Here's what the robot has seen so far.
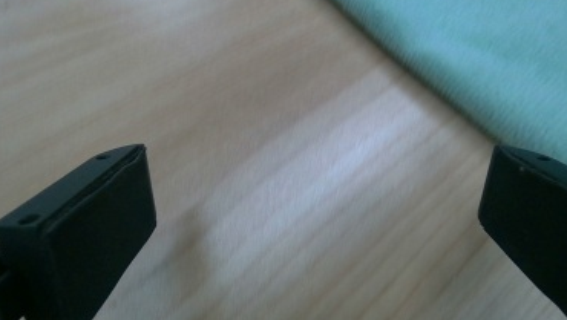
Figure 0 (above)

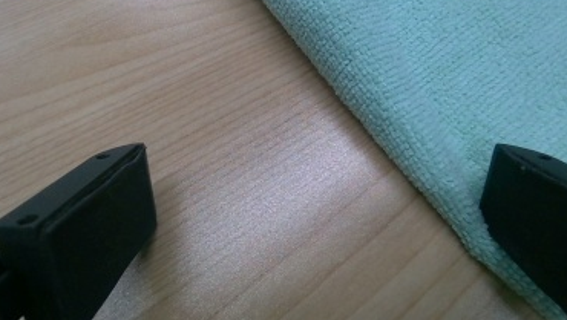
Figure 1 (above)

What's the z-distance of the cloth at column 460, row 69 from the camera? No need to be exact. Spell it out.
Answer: Ten centimetres.
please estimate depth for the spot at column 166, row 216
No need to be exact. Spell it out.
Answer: Ten centimetres.
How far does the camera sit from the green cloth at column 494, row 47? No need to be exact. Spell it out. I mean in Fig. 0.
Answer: Fourteen centimetres.
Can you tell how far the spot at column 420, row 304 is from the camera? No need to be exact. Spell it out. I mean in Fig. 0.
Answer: Ten centimetres.
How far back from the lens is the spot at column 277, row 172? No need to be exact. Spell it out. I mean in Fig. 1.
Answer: Ten centimetres.
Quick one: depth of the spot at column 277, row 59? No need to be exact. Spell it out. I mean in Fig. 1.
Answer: Twelve centimetres.
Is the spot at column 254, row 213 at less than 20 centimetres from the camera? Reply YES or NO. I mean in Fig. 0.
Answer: YES.
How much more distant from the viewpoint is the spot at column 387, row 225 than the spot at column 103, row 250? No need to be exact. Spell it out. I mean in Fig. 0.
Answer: Five centimetres.
